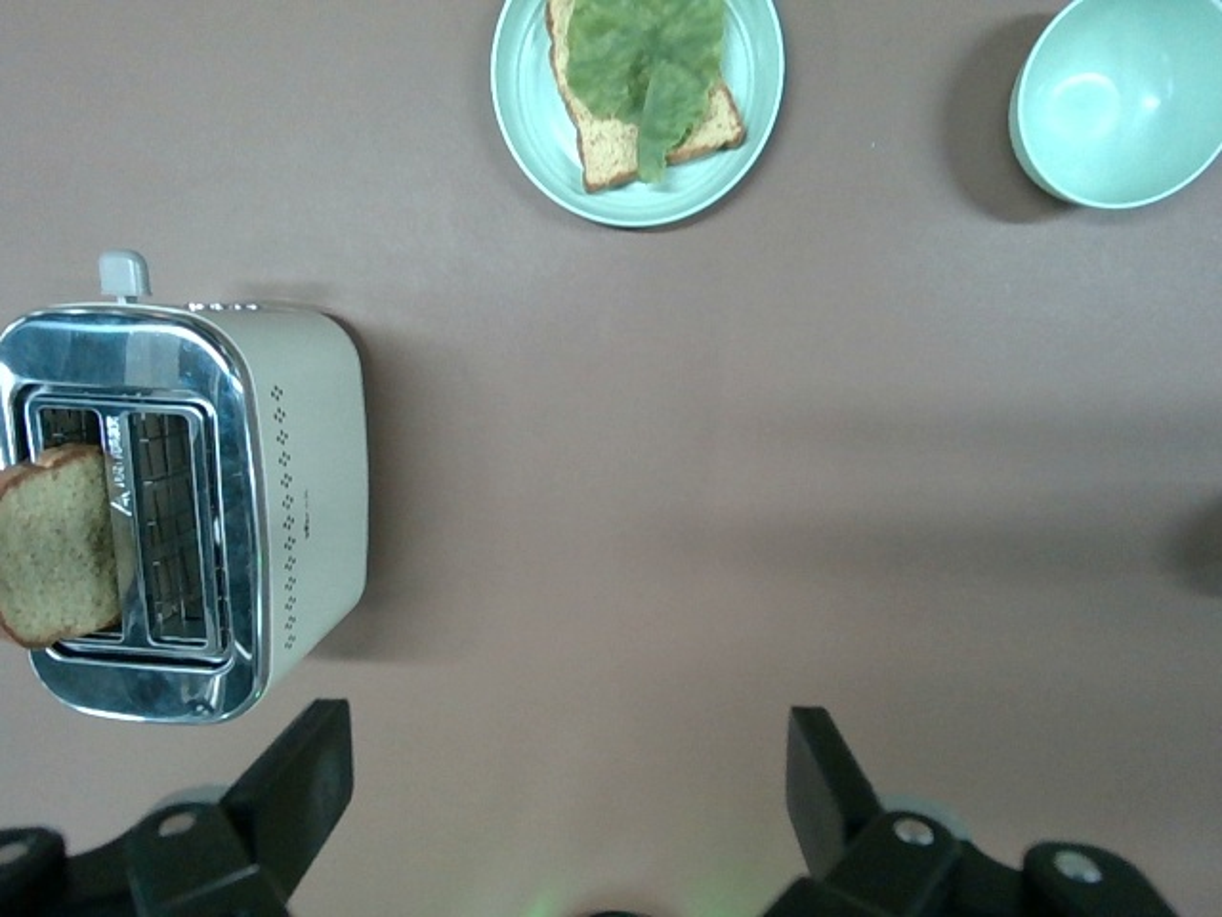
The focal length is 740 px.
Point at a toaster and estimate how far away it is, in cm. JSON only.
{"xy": [222, 409], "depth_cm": 40.8}
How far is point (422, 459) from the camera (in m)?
0.588
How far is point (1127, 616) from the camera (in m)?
0.581
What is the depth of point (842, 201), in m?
0.530
